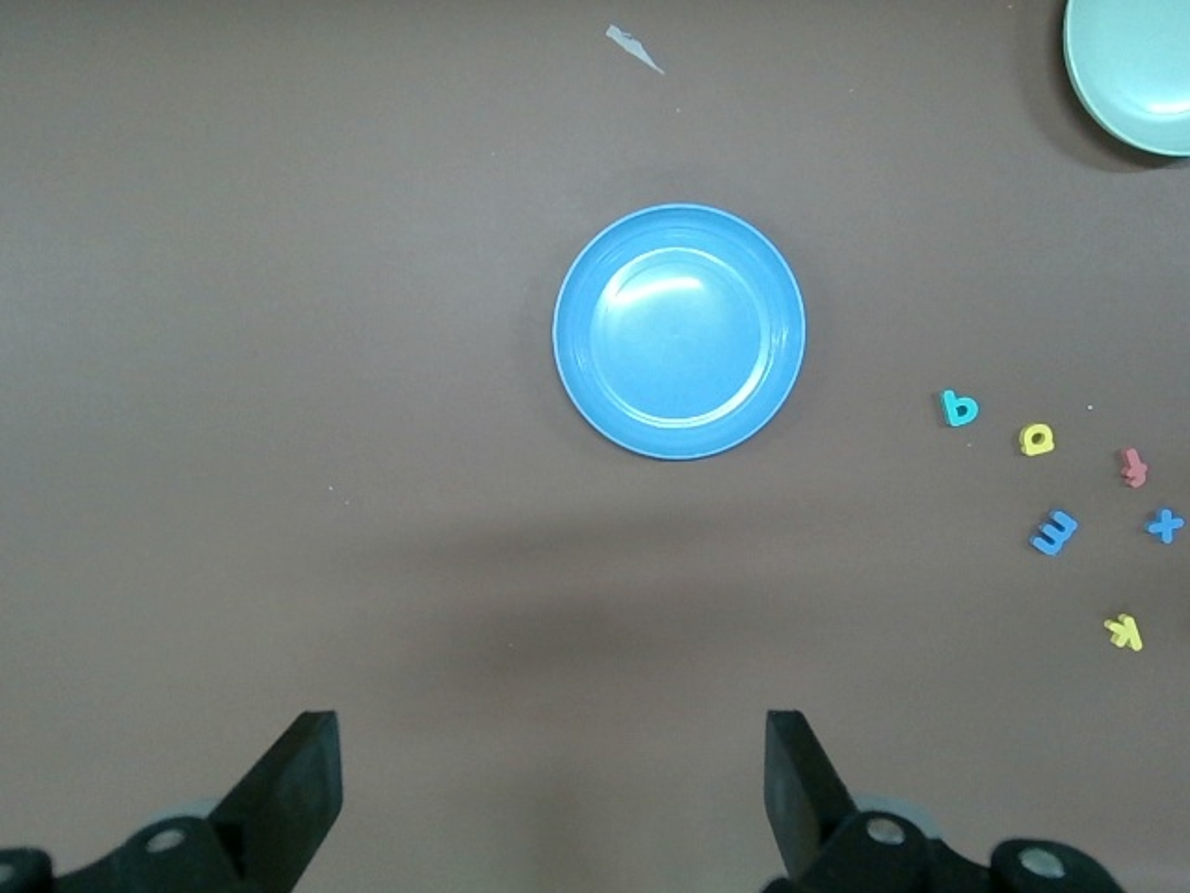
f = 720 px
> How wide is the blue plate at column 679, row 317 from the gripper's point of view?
19.6 cm.
